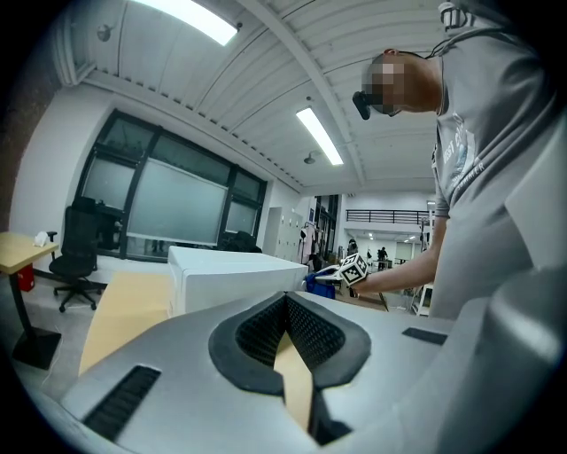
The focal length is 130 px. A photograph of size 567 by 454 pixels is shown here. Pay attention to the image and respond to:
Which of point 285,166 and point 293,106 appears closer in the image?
point 293,106

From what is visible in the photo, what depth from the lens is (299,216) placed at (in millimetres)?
3502

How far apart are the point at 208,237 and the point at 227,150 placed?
5.836ft

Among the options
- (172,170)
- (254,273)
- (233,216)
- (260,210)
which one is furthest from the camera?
(260,210)

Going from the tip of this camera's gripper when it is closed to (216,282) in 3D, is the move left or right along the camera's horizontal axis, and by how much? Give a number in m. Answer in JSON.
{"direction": "left", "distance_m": 0.148}

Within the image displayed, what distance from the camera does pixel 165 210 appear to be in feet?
6.040

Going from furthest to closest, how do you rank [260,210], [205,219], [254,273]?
1. [260,210]
2. [205,219]
3. [254,273]

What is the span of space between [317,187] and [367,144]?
213.6cm

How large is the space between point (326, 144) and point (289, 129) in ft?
2.450

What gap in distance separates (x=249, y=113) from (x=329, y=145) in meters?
1.351

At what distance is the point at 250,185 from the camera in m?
3.279

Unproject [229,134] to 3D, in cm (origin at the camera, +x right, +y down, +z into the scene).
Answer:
(-107.5, -178.0, 217.3)

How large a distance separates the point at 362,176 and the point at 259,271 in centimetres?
321.2

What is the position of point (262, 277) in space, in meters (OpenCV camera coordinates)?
(-0.061, 0.140, 0.353)

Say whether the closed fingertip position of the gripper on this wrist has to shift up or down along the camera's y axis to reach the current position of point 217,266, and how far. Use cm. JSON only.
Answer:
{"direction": "down", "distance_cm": 4.7}

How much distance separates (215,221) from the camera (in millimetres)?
2612

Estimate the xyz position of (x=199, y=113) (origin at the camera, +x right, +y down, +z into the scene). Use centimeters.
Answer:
(-144.8, -193.6, 163.7)

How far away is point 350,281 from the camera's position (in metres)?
0.406

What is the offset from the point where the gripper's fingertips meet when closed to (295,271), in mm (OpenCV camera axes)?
(32, 115, 370)

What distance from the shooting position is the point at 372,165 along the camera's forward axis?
242.3 cm

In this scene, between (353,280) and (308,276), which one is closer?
(353,280)

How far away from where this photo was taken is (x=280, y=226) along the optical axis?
2964 mm

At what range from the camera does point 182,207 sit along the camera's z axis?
6.840 ft

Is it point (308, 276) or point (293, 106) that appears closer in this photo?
point (308, 276)

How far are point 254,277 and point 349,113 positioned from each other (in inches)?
88.85

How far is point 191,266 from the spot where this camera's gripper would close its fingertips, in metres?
0.259

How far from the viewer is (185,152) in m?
2.037
